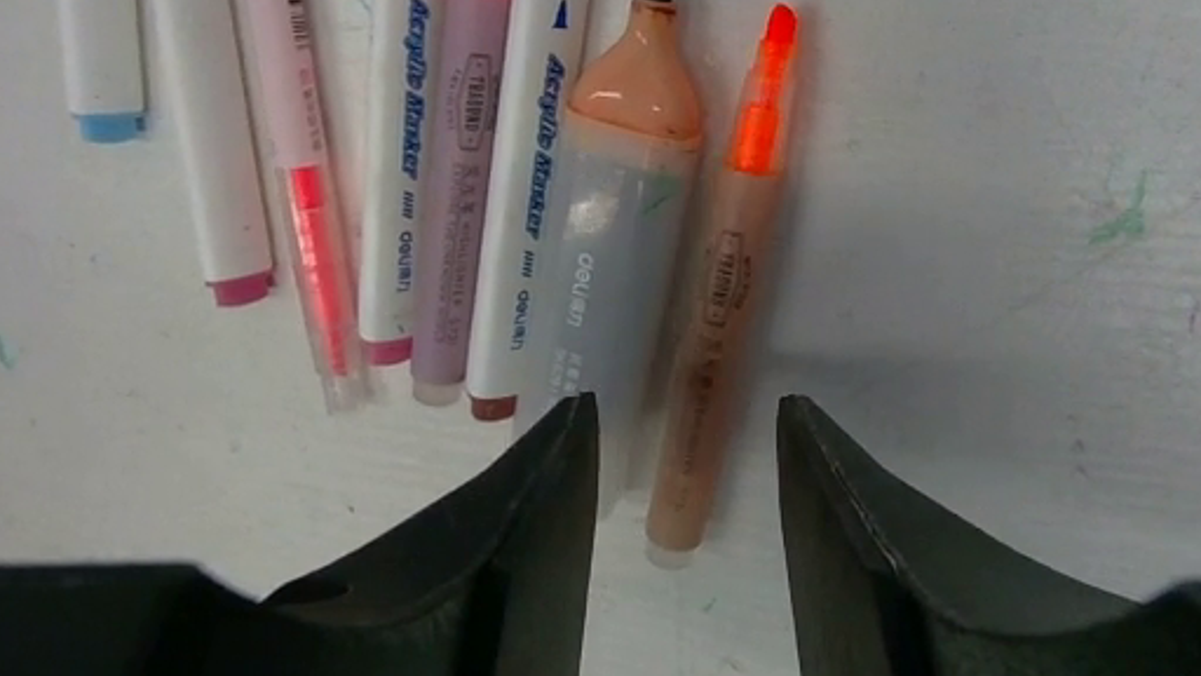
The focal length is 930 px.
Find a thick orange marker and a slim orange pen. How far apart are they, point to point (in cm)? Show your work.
Thick orange marker: pixel (625, 188), depth: about 15.3 cm
Slim orange pen: pixel (718, 318), depth: about 16.1 cm
Gap in the image plane: about 2.7 cm
Depth gap = 16.1 - 15.3 = 0.8 cm
Total distance = sqrt(gap in the image plane^2 + depth gap^2) = sqrt(2.7^2 + 0.8^2) = 2.8 cm
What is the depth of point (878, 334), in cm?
16.0
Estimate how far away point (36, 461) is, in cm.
23.7
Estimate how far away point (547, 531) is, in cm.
9.7
